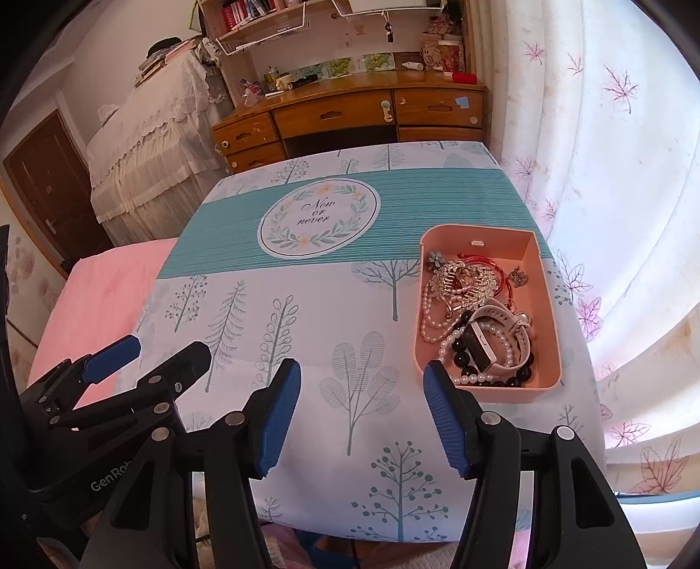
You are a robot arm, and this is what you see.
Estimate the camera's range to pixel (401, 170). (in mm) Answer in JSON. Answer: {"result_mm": 452}
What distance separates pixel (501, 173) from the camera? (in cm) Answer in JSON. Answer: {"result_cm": 40.8}
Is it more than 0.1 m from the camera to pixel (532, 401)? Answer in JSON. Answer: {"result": true}
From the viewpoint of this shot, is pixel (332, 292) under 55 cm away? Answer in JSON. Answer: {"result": true}
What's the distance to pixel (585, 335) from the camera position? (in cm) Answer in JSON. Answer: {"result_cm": 38.9}
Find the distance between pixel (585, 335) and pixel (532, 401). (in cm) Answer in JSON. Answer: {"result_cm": 34.0}
